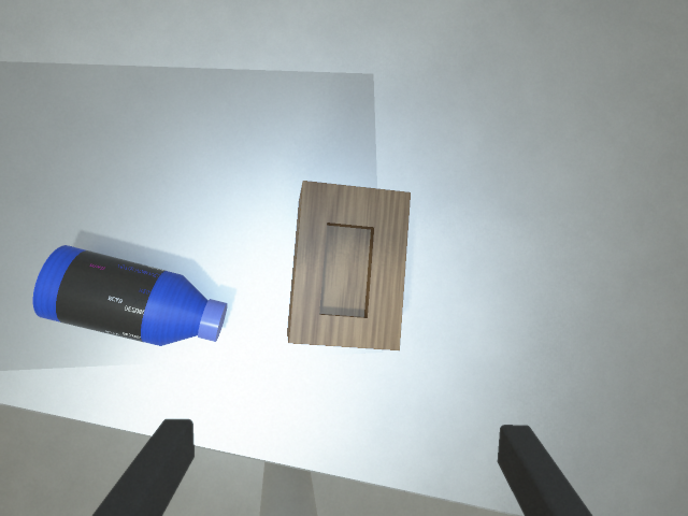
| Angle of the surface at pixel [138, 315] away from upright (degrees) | 76 |
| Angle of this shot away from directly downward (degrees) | 9 |
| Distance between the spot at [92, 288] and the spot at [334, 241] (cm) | 16.7 |
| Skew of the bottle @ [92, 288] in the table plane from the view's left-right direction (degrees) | 15 |
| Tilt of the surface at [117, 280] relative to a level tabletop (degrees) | 30 |
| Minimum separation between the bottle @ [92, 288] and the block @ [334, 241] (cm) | 4.7 |
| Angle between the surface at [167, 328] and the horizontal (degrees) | 40 |
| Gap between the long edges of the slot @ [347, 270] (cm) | 3.3 |
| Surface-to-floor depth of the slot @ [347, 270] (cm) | 1.3 |
